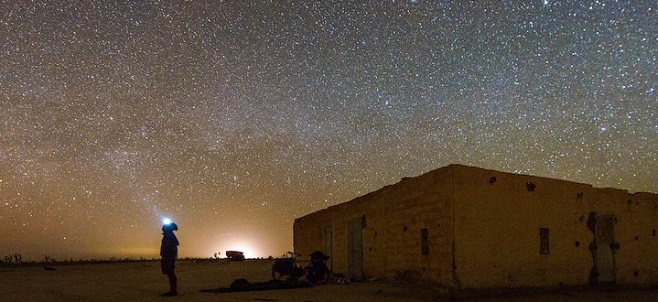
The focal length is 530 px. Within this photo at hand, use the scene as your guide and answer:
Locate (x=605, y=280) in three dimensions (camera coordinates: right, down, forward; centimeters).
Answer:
(810, 379, 1604)

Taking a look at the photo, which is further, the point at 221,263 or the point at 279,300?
the point at 221,263

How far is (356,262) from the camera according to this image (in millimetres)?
19637

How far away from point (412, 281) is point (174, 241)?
257 inches

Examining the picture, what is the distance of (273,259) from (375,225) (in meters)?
36.7

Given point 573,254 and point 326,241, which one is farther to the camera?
point 326,241

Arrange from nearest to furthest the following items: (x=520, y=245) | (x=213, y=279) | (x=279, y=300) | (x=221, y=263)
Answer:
1. (x=279, y=300)
2. (x=520, y=245)
3. (x=213, y=279)
4. (x=221, y=263)

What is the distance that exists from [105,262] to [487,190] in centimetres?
4251

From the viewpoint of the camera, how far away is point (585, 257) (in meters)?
15.6

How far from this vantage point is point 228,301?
37.6ft

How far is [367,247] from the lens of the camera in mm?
18809

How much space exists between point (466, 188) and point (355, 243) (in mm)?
7423

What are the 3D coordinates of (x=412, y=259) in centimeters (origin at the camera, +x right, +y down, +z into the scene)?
(231, 301, 1504)

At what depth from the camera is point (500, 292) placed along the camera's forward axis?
13.5 meters

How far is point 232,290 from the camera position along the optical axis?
549 inches

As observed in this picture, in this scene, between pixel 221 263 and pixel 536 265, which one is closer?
pixel 536 265

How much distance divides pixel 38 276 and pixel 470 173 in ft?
68.9

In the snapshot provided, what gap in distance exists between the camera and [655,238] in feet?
57.2

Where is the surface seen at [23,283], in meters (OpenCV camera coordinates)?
(-11.36, 4.92, 19.74)

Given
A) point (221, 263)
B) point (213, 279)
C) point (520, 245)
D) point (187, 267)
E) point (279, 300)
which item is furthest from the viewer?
point (221, 263)

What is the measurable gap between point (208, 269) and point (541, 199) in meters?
21.4

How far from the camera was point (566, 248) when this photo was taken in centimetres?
1516

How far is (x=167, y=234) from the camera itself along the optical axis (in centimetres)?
1403
